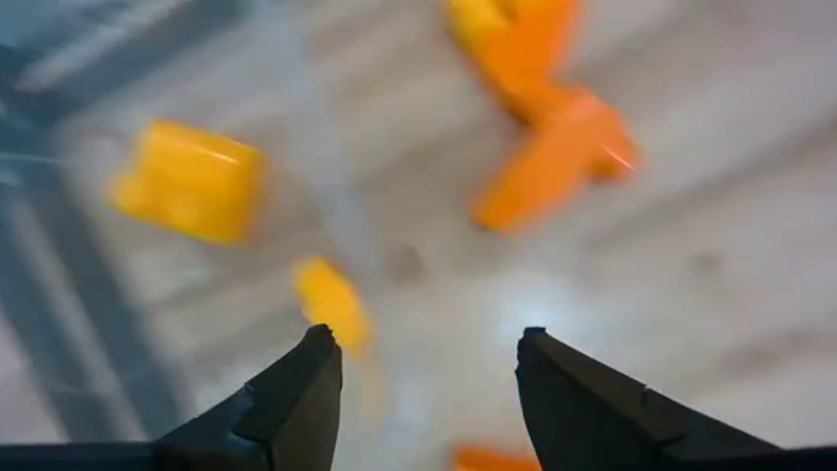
<question>In a straight line, how far is the small yellow block at 188,190 from the fingertips? I need it in millimeters.</question>
<answer>Around 213 mm.</answer>
<question>What forward advance puts the fingertips level with the curved orange plastic block at 581,142? I need it in millimeters.</question>
<answer>Around 178 mm.</answer>
<question>Does reaching the curved orange plastic block at 581,142 mean moving the hand left or right?</question>
<answer>Right.</answer>
